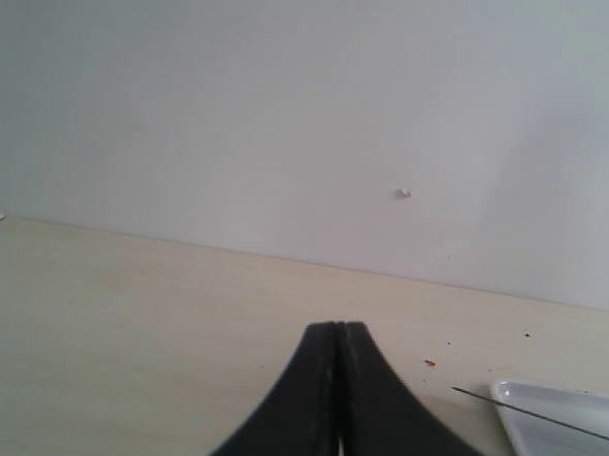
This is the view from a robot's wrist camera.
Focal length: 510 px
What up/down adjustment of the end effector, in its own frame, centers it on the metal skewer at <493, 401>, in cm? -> down 26.2 cm
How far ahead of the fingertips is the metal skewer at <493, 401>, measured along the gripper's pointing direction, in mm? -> 301 mm
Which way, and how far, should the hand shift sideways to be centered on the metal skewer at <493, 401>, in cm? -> right 15.8 cm
